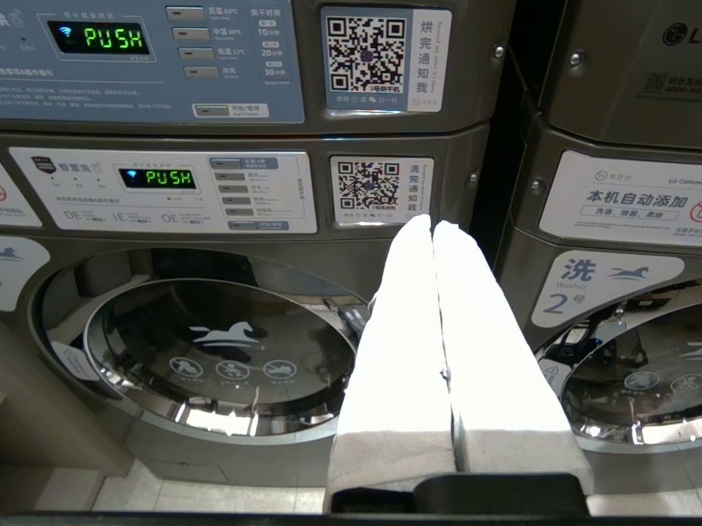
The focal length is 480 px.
1. Pixel (x=353, y=76) is how far from the camera? Round it. Tell me briefly.
Around 0.40m.
2. Pixel (x=55, y=33) is how far from the camera? Round it. Tell me briefly.
Around 0.38m.
3. Pixel (x=663, y=474) is how far from the camera? Round it. Tell me briefly.
Around 1.03m.
4. Pixel (x=297, y=126) is how far from the camera? Round it. Tell me briefly.
Around 0.43m.
5. Pixel (x=542, y=267) is how far from the camera? Round it. Tell me briefly.
Around 0.56m.
